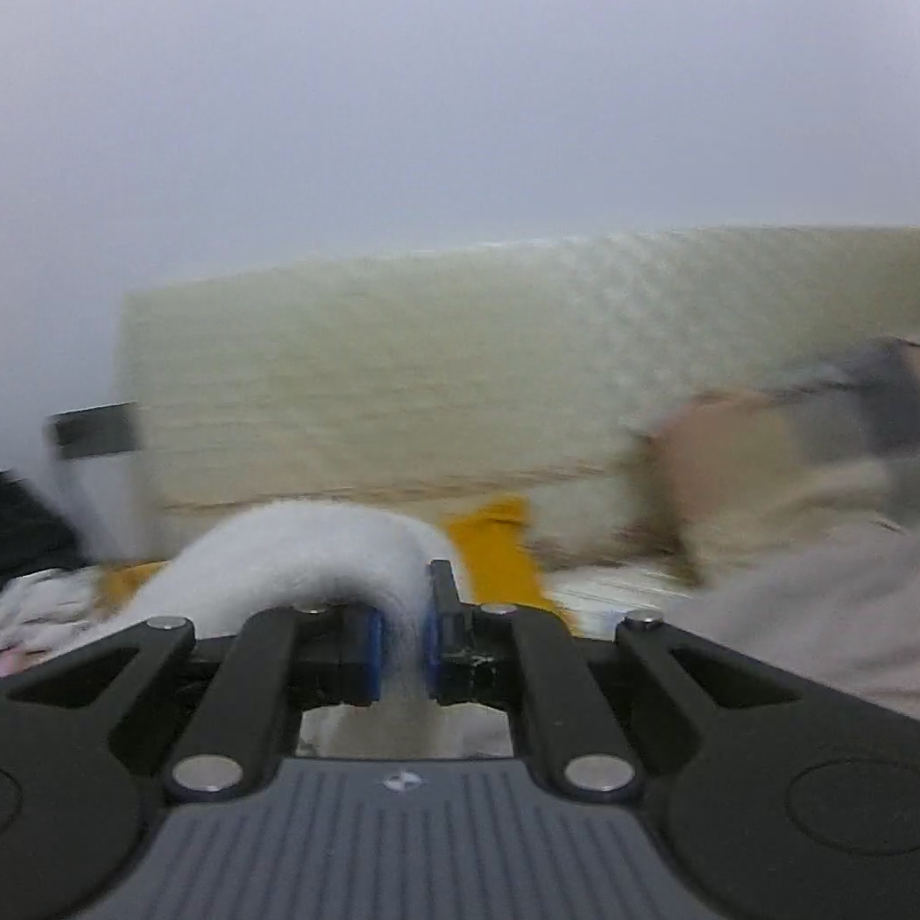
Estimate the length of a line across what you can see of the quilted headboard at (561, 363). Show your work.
Real size ~ 50.3 cm
Opposite edges: (552, 241), (576, 559)
Size in the image = sqrt((576 - 552)**2 + (559 - 241)**2) = 319 px
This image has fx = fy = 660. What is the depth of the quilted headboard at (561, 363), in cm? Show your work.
Distance from the camera = focal length * real size / size in the image = 660 * 50.3 / 319 = 104.1 cm
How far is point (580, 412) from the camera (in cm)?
99.6
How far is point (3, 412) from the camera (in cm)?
105.1
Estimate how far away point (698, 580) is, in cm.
84.6
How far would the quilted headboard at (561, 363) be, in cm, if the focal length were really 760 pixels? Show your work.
Distance from the camera = focal length * real size / size in the image = 760 * 50.3 / 319 = 119.8 cm
